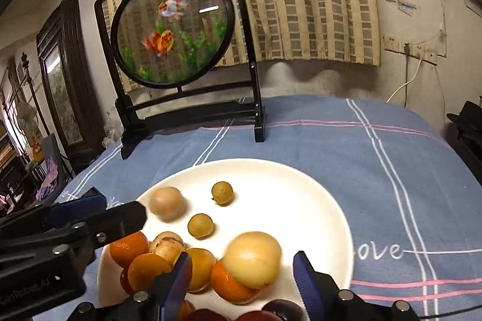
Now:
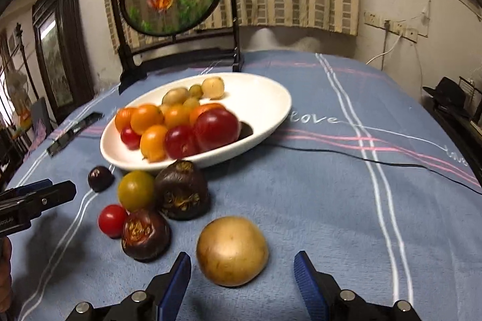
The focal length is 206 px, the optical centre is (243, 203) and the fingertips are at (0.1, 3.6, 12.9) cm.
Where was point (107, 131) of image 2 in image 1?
[104, 261]
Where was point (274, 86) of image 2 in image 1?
[321, 193]
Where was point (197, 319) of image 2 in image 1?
out of view
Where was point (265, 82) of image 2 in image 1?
[307, 183]
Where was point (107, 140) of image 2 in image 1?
[103, 275]
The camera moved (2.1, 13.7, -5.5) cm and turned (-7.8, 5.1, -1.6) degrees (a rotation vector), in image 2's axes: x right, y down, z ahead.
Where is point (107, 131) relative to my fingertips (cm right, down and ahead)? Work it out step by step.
Same point in image 1: (104, 261)
Lens distortion: too large to triangulate
Depth by eye ≈ 22.9 cm
Right of the camera ≈ -19.0 cm
Down from the camera ≈ -10.1 cm
From the fingertips = (right, down, depth) - fingertips = (-19.0, -10.1, 22.9) - (0.1, 3.6, 12.9) = (-19.1, -13.7, 10.0) cm
Would closing now pinch that exact spot? no
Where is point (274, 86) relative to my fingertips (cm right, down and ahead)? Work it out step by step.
Same point in image 1: (321, 193)
Lens distortion: too large to triangulate
Depth by eye ≈ 25.7 cm
Right of the camera ≈ 4.4 cm
Down from the camera ≈ -16.6 cm
From the fingertips = (right, down, depth) - fingertips = (4.4, -16.6, 25.7) - (0.1, 3.6, 12.9) = (4.3, -20.2, 12.8) cm
Would closing now pinch that exact spot? no
